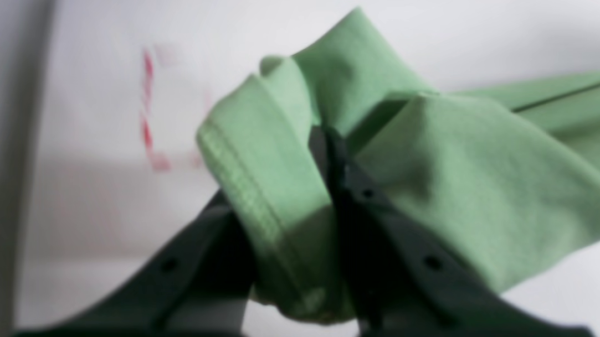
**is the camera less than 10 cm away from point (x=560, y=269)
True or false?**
false

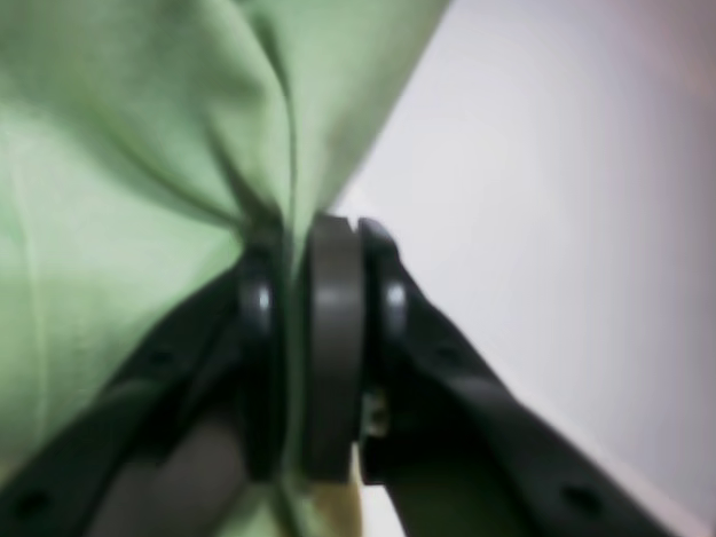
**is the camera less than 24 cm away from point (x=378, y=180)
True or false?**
true

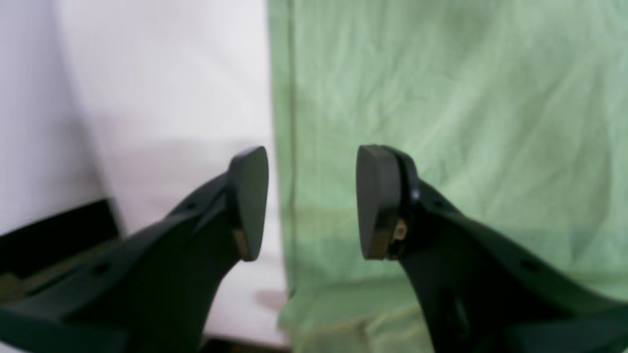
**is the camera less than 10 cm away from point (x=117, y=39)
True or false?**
false

